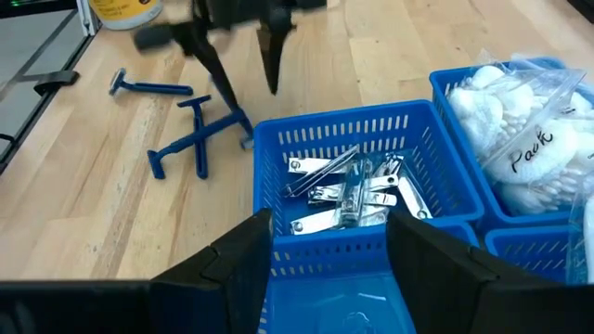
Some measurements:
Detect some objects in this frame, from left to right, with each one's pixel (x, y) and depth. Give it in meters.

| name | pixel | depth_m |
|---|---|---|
| blue plastic basket | [343, 281] | 0.227 |
| silver nail clipper | [370, 215] | 0.242 |
| silver nail clipper | [411, 197] | 0.248 |
| blue plastic basket | [416, 126] | 0.266 |
| blue plastic basket | [496, 214] | 0.189 |
| blue plastic basket | [542, 250] | 0.192 |

